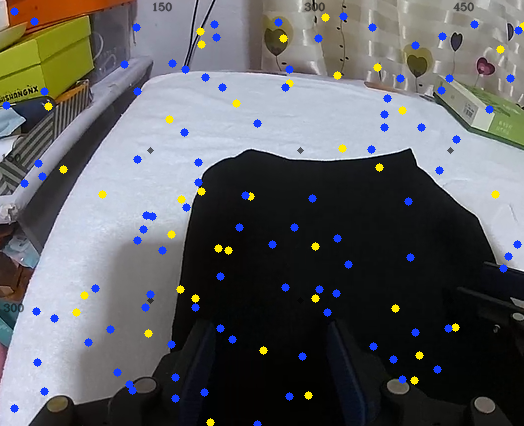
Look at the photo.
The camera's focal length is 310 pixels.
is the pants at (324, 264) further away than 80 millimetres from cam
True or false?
true
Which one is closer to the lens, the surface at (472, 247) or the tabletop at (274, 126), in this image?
the surface at (472, 247)
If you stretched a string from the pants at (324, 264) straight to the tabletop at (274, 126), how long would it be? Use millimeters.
approximately 190 millimetres
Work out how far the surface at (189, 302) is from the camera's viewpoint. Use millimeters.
approximately 135 millimetres
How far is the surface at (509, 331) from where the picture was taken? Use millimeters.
approximately 101 millimetres
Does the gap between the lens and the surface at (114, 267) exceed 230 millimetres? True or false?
false
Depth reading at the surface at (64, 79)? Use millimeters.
approximately 332 millimetres
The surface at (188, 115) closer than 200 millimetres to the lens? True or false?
false
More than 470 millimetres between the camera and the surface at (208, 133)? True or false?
false
